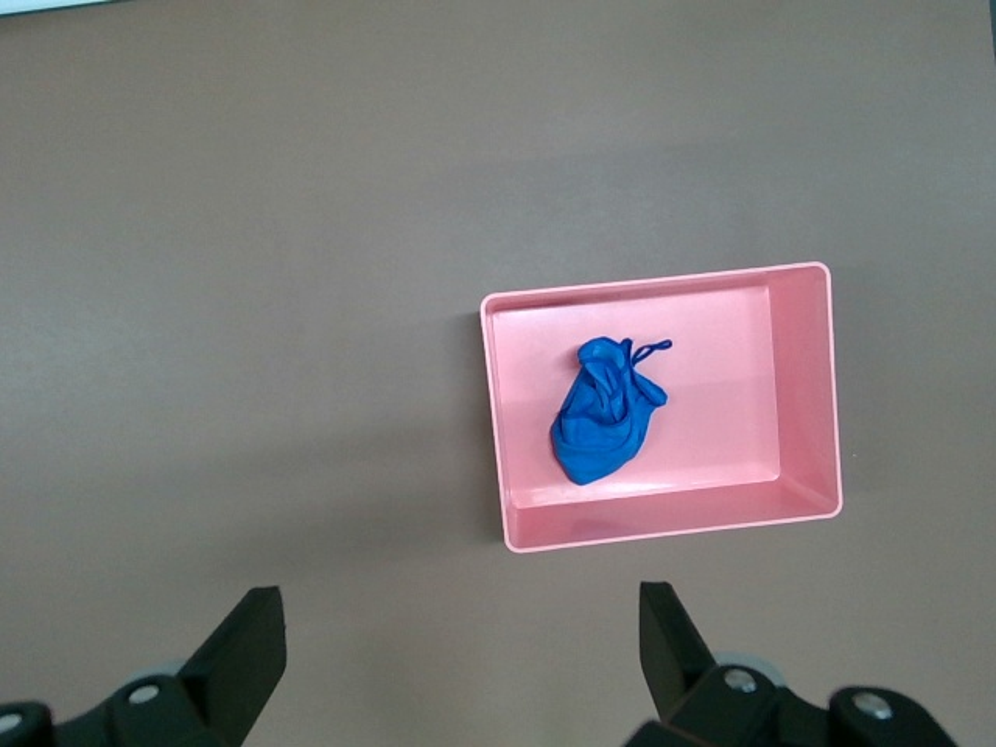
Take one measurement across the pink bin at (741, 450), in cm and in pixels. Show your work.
Real span: about 33.2 cm
Edge pixels: (494, 424), (835, 391)
Span in pixels = sqrt((835 - 494)^2 + (424 - 391)^2) = 343 px
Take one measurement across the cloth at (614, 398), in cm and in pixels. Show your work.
Real span: about 14.8 cm
Edge pixels: (585, 483), (631, 349)
Span in pixels = sqrt((631 - 585)^2 + (483 - 349)^2) = 142 px
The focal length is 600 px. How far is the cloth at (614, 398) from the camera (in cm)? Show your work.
Distance from the camera = focal length * real span / span in pixels = 600 * 14.8 / 142 = 62.5 cm
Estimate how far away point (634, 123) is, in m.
0.62
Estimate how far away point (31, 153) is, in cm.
60.8
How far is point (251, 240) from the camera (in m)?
0.62
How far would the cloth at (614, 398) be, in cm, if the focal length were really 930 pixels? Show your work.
Distance from the camera = focal length * real span / span in pixels = 930 * 14.8 / 142 = 96.9 cm
